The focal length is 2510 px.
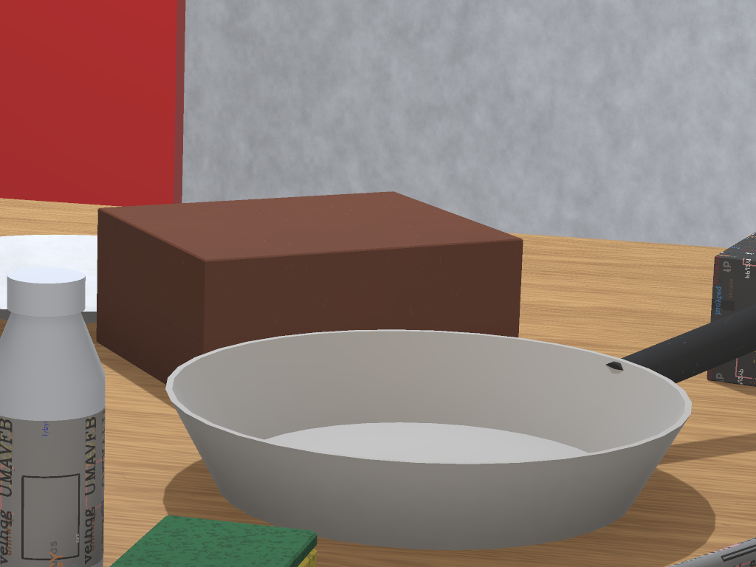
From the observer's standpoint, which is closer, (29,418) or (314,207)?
(29,418)

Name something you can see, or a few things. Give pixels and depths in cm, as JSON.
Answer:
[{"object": "bottle", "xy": [50, 425], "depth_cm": 95.7}]

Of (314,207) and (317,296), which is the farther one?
(314,207)

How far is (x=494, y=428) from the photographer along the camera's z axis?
1.240m

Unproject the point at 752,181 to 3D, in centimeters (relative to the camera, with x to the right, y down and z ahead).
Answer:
(66.1, -18.1, 442.7)

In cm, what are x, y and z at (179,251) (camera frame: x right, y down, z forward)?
(-10.2, -1.6, 128.8)

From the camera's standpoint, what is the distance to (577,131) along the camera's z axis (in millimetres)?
4710

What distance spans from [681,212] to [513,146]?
1.398 ft

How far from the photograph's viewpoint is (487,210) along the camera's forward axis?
16.089 feet

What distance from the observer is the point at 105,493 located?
3.694 ft

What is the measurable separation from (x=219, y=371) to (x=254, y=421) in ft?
0.099

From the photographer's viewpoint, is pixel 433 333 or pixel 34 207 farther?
pixel 34 207

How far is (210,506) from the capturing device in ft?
3.648

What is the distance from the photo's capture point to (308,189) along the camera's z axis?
5.273m

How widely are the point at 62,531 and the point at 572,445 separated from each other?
32.8 cm

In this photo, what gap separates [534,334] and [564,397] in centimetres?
23.5

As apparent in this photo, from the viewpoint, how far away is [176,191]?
297.1cm

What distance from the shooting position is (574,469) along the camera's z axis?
105.1 centimetres
